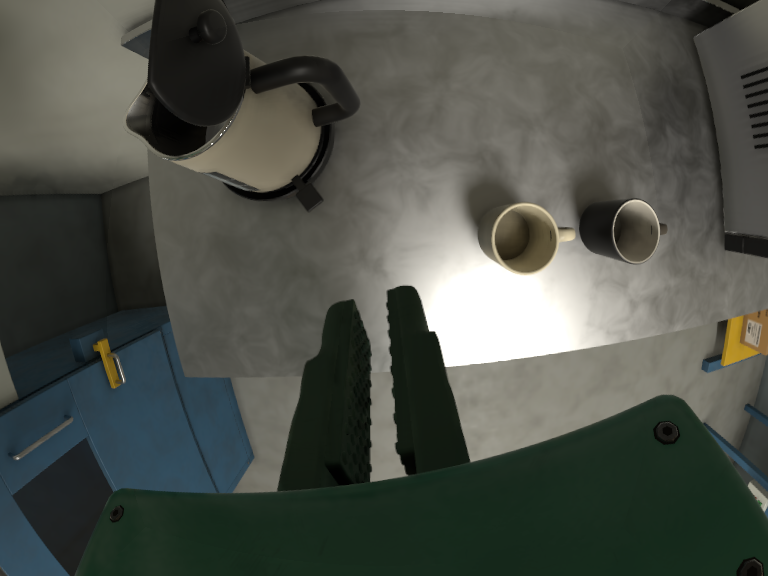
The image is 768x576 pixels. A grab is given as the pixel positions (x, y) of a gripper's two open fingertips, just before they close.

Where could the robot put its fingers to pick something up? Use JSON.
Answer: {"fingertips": [[497, 267], [509, 201]]}

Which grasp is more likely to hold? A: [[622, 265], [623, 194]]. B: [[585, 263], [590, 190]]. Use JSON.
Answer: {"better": "A", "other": "slips"}

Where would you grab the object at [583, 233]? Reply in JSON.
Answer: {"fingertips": [[621, 265], [624, 194]]}

